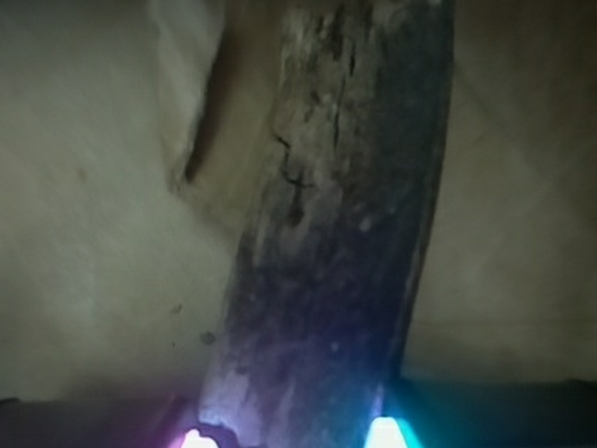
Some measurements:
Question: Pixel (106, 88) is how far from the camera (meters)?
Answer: approx. 0.081 meters

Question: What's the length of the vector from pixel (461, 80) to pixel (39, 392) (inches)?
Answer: approx. 3.5 inches

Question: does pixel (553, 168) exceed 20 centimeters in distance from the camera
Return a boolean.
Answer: false

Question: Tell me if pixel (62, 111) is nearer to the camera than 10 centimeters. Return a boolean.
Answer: true

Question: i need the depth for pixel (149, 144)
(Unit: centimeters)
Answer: approx. 8.1 centimeters

